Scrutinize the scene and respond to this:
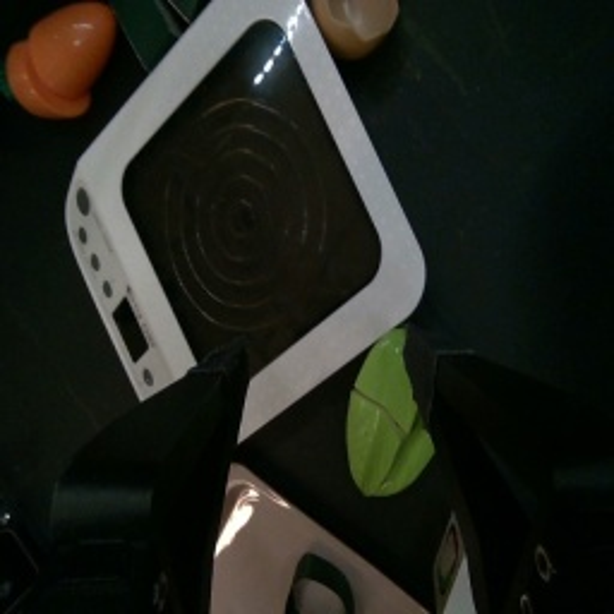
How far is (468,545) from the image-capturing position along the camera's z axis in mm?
105

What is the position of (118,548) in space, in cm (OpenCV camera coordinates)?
(-3.5, 3.4, 7.0)

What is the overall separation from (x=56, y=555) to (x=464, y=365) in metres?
0.102

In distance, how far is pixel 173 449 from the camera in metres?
0.078

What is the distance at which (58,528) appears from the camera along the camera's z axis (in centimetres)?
6.9

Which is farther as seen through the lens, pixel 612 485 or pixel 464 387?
pixel 464 387

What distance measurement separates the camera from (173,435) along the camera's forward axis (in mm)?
82

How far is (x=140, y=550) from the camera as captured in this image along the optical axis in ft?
0.227

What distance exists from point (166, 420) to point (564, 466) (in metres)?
0.084

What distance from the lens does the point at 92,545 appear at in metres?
0.070

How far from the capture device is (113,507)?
6.9cm

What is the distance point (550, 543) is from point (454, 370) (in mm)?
41

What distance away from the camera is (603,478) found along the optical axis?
2.78 inches

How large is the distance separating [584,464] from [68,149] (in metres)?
0.282

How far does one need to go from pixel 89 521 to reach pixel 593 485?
9.5 cm

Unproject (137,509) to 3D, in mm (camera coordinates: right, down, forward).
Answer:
(-31, 28, 69)

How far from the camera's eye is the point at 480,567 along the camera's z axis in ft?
0.326

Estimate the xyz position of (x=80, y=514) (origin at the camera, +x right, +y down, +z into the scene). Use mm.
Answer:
(-42, 29, 69)

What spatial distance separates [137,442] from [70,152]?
217 millimetres
